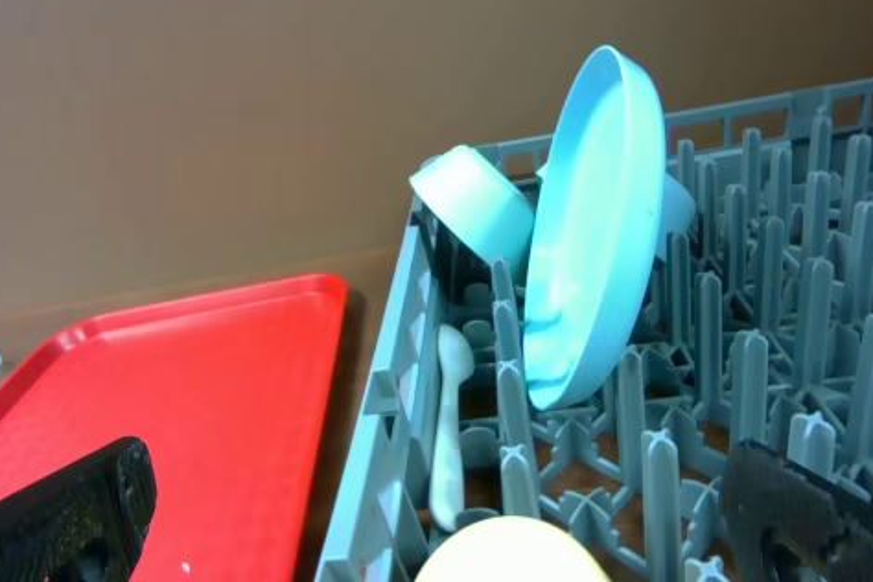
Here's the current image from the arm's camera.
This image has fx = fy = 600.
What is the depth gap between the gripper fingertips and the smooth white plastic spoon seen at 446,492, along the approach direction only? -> 5.4 inches
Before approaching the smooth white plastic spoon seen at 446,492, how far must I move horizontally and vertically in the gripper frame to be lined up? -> right 0.1 inches, down 6.0 inches
